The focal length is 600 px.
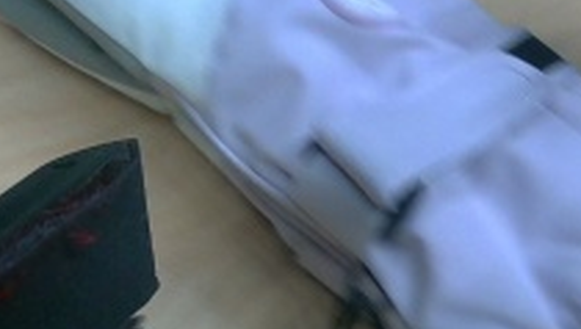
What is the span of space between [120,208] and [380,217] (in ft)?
0.249

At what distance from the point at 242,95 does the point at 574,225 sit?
0.307 feet

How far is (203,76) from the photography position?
17.5 cm

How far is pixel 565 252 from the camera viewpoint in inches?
5.19

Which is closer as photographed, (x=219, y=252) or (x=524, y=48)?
(x=524, y=48)

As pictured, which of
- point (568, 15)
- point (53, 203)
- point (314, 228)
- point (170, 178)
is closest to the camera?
point (53, 203)

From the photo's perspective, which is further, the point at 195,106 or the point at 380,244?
the point at 195,106

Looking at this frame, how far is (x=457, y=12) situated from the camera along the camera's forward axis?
0.634ft

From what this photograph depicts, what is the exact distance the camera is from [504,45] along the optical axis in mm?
174

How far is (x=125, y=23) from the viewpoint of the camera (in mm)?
184

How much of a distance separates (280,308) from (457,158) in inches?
3.10

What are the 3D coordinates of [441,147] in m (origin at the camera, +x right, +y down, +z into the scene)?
(0.037, -0.004, 0.145)

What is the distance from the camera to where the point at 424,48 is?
163mm

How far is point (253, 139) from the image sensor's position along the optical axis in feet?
0.553

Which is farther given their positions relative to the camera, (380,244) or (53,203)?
(380,244)

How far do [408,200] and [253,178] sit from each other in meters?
0.050

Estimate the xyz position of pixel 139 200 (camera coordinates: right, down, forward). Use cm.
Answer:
(-2.0, 0.5, 8.4)

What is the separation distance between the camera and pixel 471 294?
133 mm

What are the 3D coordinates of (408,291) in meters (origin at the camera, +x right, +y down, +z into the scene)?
(0.028, 0.030, 0.138)

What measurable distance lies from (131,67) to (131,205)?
4.75 inches

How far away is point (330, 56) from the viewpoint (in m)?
0.162

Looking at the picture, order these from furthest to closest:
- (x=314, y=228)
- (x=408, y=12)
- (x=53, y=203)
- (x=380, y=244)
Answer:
1. (x=408, y=12)
2. (x=314, y=228)
3. (x=380, y=244)
4. (x=53, y=203)
